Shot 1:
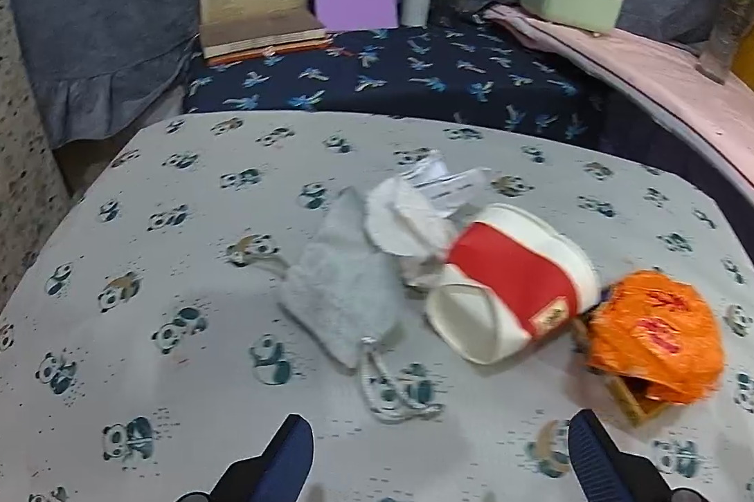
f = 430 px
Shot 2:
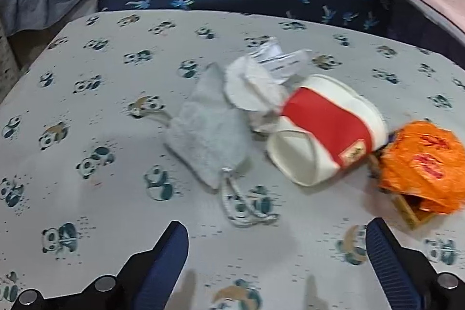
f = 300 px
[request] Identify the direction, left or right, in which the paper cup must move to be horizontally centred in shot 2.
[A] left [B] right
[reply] [A]
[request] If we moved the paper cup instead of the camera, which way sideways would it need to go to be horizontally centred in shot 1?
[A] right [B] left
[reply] [B]
